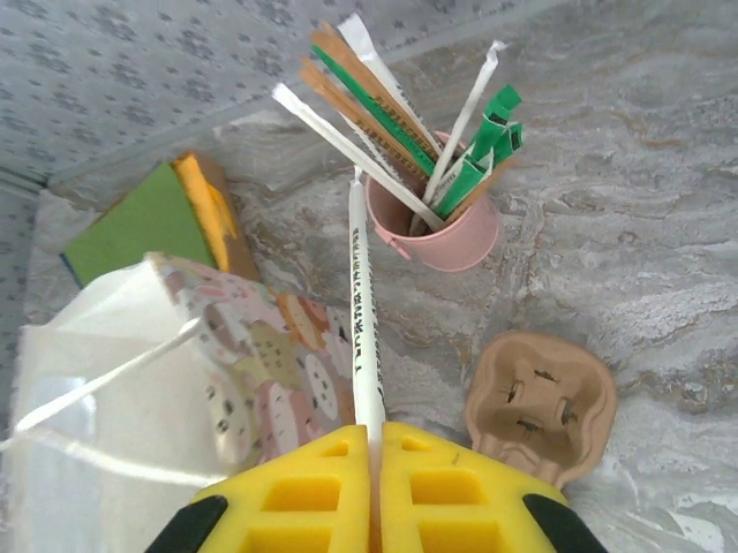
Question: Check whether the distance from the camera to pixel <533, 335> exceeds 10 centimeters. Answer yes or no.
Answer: yes

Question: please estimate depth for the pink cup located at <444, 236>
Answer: about 35.3 centimeters

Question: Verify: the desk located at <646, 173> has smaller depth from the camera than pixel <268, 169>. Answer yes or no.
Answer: yes

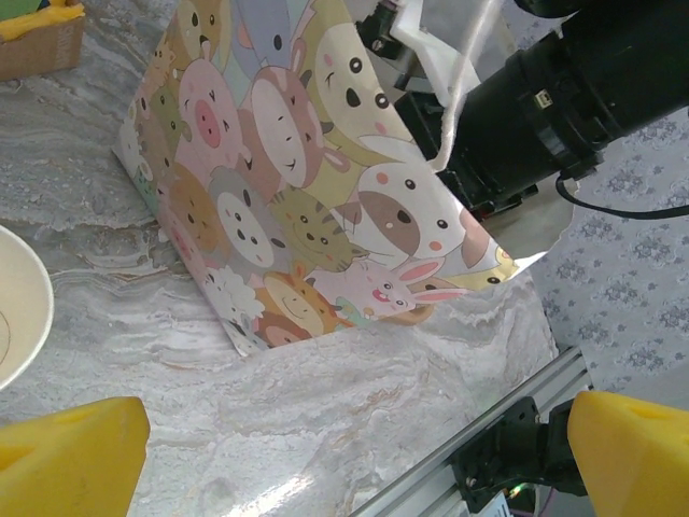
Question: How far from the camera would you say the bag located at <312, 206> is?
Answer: about 21.1 centimeters

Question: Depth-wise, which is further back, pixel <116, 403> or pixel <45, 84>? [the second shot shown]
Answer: pixel <45, 84>

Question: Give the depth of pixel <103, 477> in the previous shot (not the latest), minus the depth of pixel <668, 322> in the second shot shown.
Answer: -36.5 centimeters

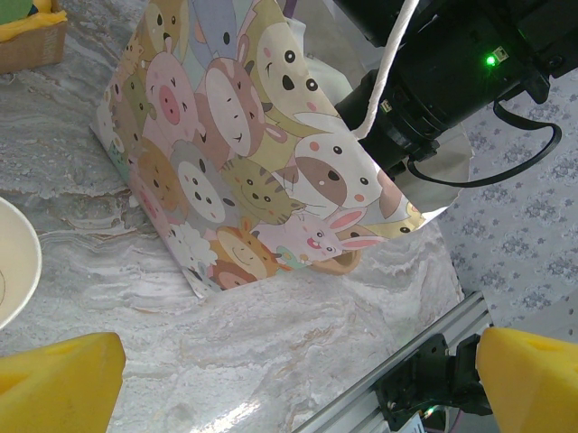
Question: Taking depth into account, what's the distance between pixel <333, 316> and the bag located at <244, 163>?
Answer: about 33.0 centimeters

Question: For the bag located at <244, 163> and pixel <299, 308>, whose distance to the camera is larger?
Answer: pixel <299, 308>

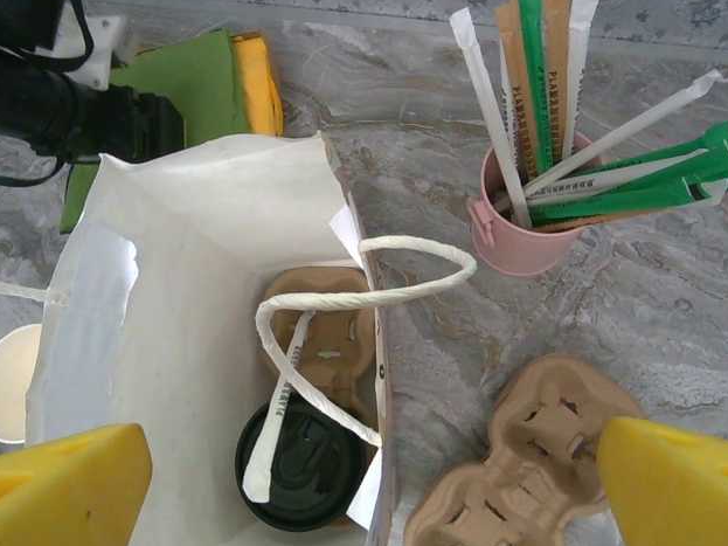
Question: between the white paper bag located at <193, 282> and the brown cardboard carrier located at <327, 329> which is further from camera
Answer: the brown cardboard carrier

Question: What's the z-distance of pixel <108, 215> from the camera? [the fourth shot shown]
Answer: about 22.1 centimeters

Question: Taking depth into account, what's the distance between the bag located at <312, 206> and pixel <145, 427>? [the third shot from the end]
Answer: about 13.6 centimeters

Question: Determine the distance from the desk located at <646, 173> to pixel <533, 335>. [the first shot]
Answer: about 18.7 centimeters

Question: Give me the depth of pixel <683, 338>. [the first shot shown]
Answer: about 36.3 centimeters

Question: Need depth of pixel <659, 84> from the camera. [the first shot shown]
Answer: about 41.2 centimeters

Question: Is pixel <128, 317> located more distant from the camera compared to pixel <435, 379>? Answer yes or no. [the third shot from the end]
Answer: no

